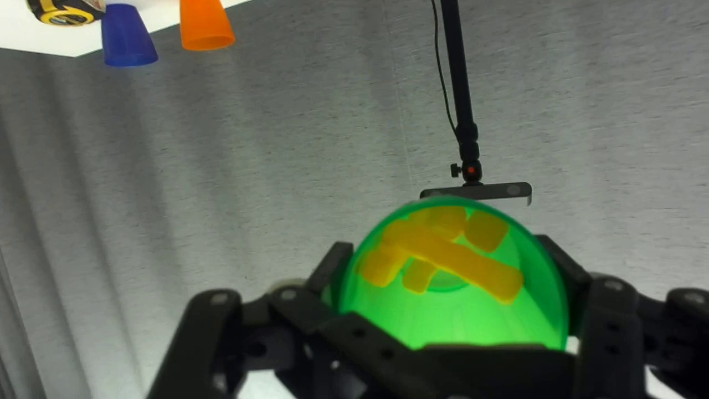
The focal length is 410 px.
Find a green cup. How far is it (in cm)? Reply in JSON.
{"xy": [443, 322], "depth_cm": 18.0}
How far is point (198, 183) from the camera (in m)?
1.375
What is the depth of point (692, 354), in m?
0.112
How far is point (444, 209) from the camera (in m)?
0.168
